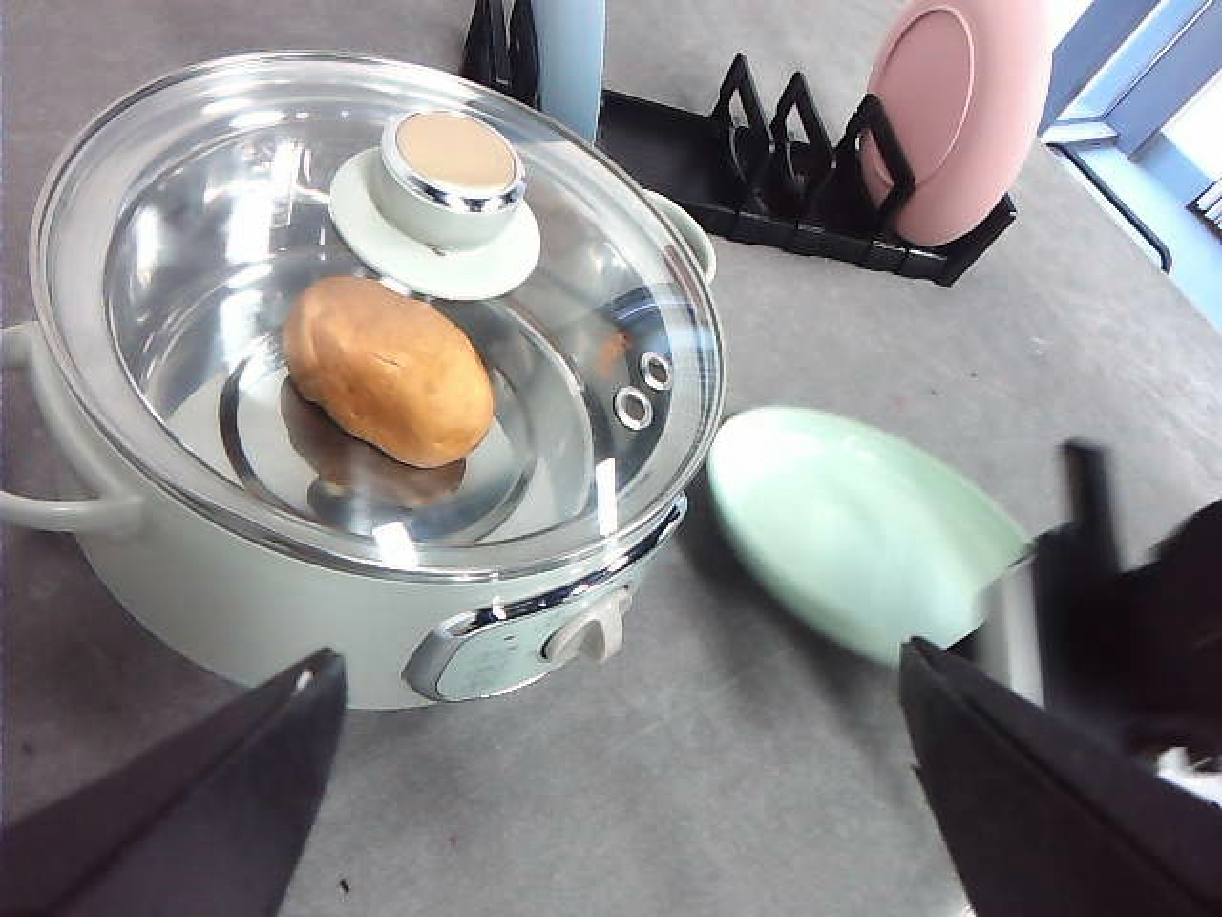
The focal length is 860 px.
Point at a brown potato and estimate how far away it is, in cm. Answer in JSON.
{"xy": [396, 373], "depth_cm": 34.1}
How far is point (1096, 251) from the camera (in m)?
0.871
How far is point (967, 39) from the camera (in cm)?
58.2
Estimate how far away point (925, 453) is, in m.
0.580
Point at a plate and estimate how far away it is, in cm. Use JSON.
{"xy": [867, 535], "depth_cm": 53.2}
